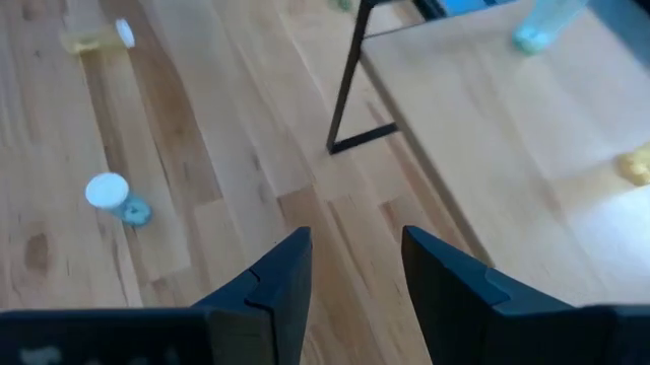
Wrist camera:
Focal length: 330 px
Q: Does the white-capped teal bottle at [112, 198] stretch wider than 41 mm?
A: No.
